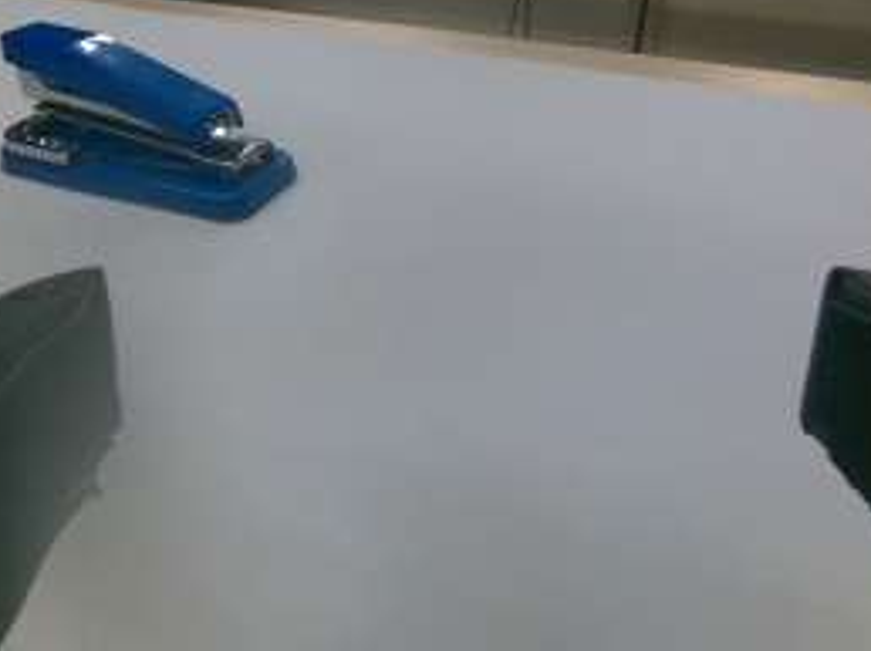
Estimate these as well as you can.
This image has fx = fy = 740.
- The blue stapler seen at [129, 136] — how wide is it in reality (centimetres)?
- roughly 5.7 centimetres
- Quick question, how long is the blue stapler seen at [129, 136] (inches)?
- It comes to about 4.7 inches.
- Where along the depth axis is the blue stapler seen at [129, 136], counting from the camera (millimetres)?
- The blue stapler seen at [129, 136] sits about 304 millimetres away.
